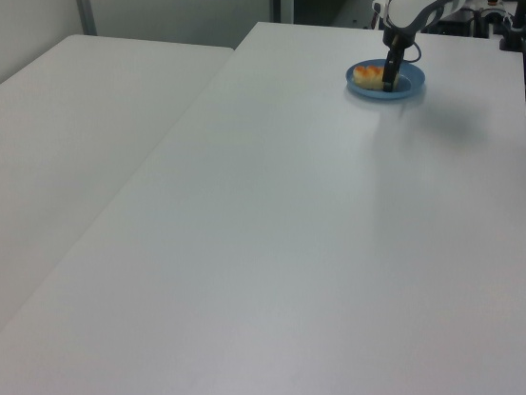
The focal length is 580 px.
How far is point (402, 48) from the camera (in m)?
1.392
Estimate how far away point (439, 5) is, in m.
1.142
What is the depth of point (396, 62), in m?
1.388
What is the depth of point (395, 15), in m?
1.217
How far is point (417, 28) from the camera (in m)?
1.209
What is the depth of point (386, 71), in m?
1.412
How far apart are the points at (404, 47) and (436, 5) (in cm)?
24.6
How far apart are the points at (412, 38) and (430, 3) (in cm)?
23.3
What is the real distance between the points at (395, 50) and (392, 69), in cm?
4.4
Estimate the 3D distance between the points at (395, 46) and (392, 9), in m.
0.185
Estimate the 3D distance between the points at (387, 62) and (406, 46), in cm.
5.8
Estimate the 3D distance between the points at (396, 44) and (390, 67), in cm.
5.5
